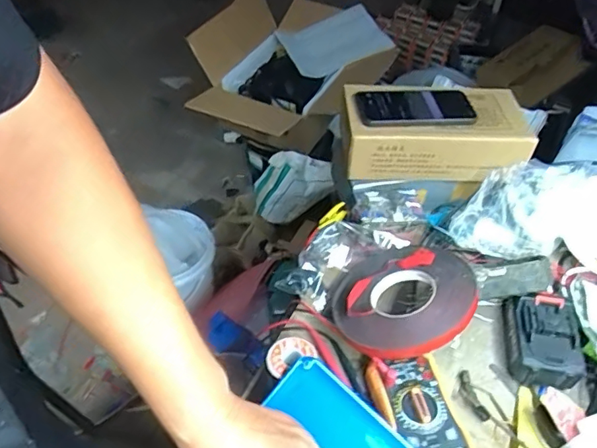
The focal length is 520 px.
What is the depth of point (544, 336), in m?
0.60
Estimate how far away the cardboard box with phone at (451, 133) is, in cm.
75.0
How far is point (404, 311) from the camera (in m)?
0.60
